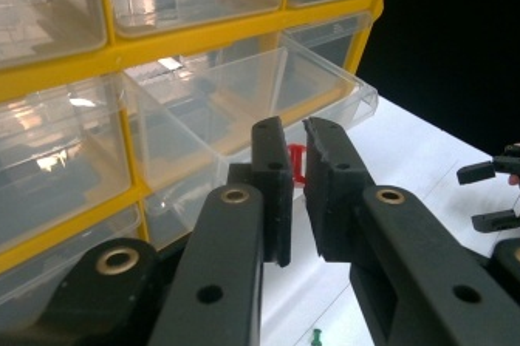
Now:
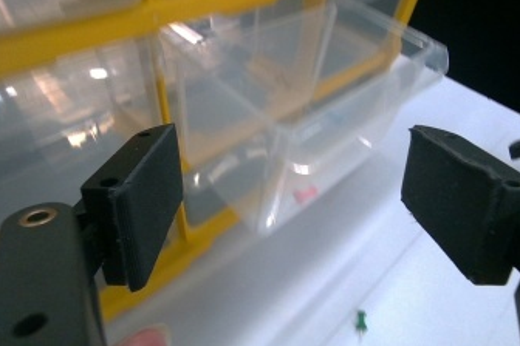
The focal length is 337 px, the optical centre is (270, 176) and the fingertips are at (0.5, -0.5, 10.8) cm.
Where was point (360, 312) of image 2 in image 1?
[316, 329]
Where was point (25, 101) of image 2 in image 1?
out of view
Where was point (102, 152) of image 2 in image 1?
[70, 176]
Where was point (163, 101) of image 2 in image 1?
[126, 129]
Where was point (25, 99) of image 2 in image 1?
out of view
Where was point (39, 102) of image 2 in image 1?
[10, 127]
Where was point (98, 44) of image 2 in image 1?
[65, 81]
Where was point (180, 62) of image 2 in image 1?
[140, 96]
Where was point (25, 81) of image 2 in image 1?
out of view
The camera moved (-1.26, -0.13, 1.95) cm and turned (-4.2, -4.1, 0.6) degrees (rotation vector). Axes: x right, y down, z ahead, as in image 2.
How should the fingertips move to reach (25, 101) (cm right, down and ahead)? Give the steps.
Same point in image 1: out of view, so can't triangulate
Estimated depth: about 12.5 cm
Right of the camera = (x - centre x) * depth / focal length = (25 - 270) * 12.5 / 337 = -9.1 cm
Down from the camera = (y - centre y) * depth / focal length = (101 - 176) * 12.5 / 337 = -2.8 cm
From the fingertips = (right, down, depth) - fingertips = (-9.1, -2.8, 12.5) - (0.5, -0.5, 10.8) = (-9.6, -2.3, 1.7) cm
Is that point where the fingertips would close? no
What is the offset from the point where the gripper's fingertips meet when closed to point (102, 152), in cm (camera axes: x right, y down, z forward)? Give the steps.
Same point in image 1: (70, 176)
Lens distortion: small
Corrected for the turn = (70, 176) rotated by (4.2, 4.1, -0.6) degrees = (101, 154)
Shift in y = 154 - 152 = 2 px, too small to triangulate
Estimated depth: about 16.7 cm
Right of the camera = (x - centre x) * depth / focal length = (102 - 270) * 16.7 / 337 = -8.3 cm
Down from the camera = (y - centre y) * depth / focal length = (152 - 176) * 16.7 / 337 = -1.2 cm
From the fingertips = (right, down, depth) - fingertips = (-8.3, -1.2, 16.7) - (0.5, -0.5, 10.8) = (-8.8, -0.7, 5.9) cm
Is that point where the fingertips would close? no
